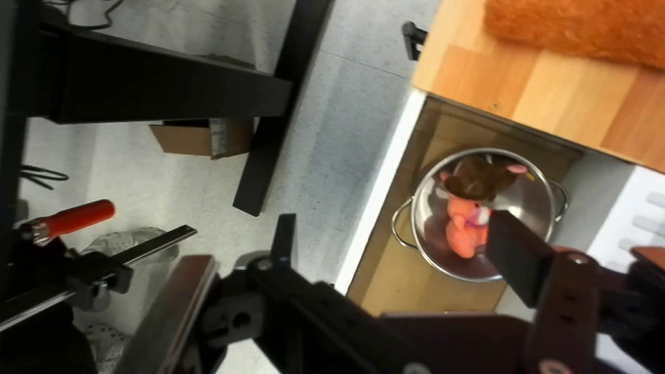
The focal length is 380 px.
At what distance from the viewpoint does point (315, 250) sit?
953 millimetres

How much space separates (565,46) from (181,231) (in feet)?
1.230

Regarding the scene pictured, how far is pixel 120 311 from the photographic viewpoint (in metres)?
1.152

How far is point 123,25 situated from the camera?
101.1cm

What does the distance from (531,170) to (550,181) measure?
2.7cm

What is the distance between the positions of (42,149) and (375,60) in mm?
1000

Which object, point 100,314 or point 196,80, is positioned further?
point 100,314

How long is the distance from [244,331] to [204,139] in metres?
0.715

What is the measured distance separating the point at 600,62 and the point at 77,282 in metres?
0.398

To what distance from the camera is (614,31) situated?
23.3cm

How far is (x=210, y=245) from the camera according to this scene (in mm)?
1028

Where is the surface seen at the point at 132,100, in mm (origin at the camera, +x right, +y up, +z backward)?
(-211, 92, -405)

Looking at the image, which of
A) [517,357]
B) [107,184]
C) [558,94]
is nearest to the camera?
[517,357]

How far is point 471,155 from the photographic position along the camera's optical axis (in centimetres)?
32.3

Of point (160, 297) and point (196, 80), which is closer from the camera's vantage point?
point (160, 297)

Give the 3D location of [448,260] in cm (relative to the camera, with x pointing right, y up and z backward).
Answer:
(11.0, -6.9, -35.8)

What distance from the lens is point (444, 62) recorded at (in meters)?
0.280

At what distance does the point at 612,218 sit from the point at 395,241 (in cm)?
18.7

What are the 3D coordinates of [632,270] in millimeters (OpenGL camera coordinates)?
(93, -26, -118)

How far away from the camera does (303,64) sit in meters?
0.852

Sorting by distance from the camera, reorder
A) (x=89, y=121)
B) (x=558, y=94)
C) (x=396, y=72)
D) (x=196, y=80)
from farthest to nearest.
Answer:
(x=396, y=72) > (x=196, y=80) > (x=89, y=121) > (x=558, y=94)

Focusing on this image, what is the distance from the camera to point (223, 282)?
0.378ft

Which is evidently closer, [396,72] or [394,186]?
[394,186]
